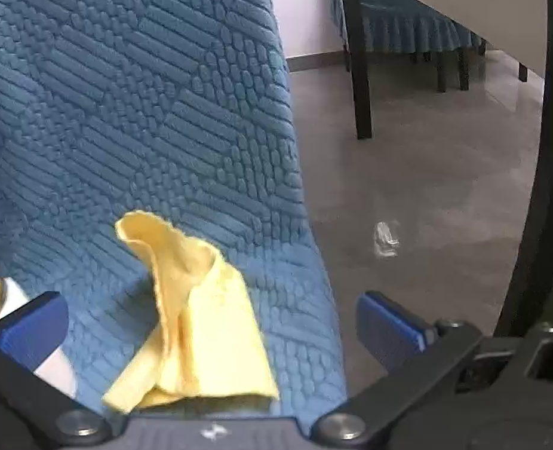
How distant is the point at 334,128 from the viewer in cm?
156.8

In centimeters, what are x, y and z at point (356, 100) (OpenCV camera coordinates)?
(27.2, -40.7, 142.7)

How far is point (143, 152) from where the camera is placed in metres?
0.380

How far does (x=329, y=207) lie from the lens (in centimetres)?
122.7

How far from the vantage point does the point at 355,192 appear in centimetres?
126.0

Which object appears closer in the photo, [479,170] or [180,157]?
[180,157]

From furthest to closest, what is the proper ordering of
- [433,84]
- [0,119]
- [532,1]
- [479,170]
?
[433,84], [479,170], [0,119], [532,1]

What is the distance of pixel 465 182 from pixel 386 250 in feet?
1.202

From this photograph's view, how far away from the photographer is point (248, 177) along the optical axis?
39.4 cm

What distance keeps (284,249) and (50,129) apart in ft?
0.805

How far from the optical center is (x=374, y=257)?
1062 millimetres

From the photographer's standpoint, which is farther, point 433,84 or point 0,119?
point 433,84

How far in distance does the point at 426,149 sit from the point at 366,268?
1.820ft

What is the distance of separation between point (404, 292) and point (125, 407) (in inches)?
31.00

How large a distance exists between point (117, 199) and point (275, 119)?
16.5 cm

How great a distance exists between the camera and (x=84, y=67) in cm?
34.2

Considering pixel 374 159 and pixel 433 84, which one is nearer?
pixel 374 159

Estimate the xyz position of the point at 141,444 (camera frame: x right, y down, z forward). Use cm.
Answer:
(-1.7, 2.9, 5.1)

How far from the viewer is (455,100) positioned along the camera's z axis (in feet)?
5.292

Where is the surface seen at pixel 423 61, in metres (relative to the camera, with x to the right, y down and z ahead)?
(0.682, -0.718, 1.841)

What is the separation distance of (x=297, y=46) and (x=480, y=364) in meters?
2.082

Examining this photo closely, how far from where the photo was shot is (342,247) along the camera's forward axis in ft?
3.617

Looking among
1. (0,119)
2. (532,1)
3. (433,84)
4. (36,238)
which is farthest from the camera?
(433,84)
